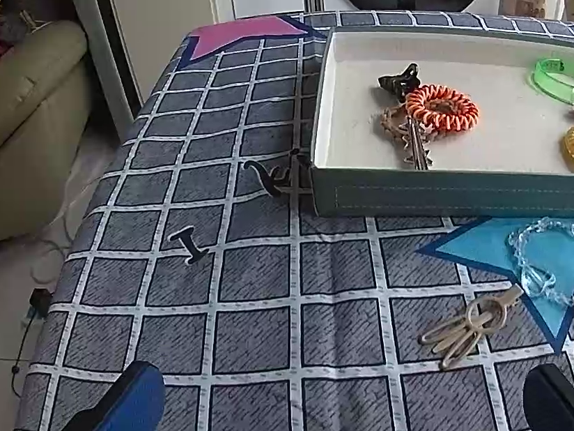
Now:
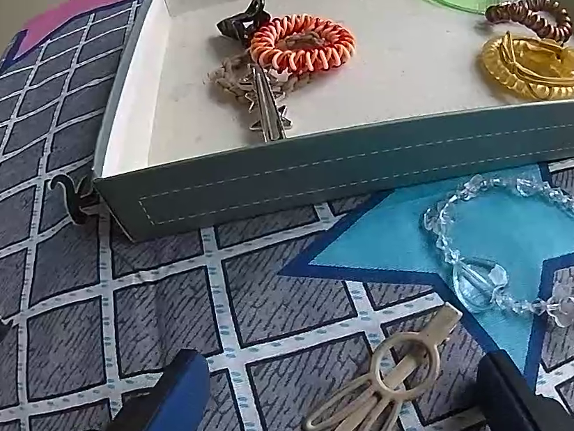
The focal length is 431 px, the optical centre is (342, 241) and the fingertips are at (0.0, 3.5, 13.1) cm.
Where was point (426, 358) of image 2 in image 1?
[498, 314]
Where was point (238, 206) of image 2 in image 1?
[394, 206]
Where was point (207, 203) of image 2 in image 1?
[375, 200]
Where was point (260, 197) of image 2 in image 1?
[409, 204]
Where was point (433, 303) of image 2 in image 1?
[507, 286]
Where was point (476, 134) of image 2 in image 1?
[550, 190]
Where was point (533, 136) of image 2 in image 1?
out of view
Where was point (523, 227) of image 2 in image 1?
[571, 255]
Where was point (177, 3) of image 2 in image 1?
[343, 53]
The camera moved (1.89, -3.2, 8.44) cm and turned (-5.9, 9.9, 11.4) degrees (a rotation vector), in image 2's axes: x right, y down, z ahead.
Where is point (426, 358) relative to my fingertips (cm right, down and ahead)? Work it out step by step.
Same point in image 1: (498, 314)
Lens distortion: small
Corrected for the turn = (498, 314) rotated by (5.9, -9.9, -11.4) degrees = (424, 244)
Shift in y = 244 − 358 = -114 px
Pixels from centre = 244 − 241 = 3 px
Depth = (focal length × move down − pixels from centre × move ahead) ÷ shift = (431 × (-3.2) − 3 × 8.44) ÷ (-114) = (-1379.2 − 25.32) ÷ (-114) = -1404.52 ÷ (-114) = 12.3 cm
Right of the camera ≈ 2.5 cm
Down from the camera ≈ 3.5 cm
Offset = (right, down, depth) − fingertips = (2.5, 3.5, 12.3) − (0.0, 3.5, 13.1) = (2.5, 0.0, -0.8) cm
Would the fingertips close on that exact spot? maybe
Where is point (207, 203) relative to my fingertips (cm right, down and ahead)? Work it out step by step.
Same point in image 1: (375, 200)
Lens distortion: too large to triangulate
Depth by eye ≈ 14.2 cm
Right of the camera ≈ -4.6 cm
Down from the camera ≈ -1.3 cm
Offset = (right, down, depth) − fingertips = (-4.6, -1.3, 14.2) − (0.0, 3.5, 13.1) = (-4.6, -4.8, 1.1) cm
Would the fingertips close on that exact spot? no
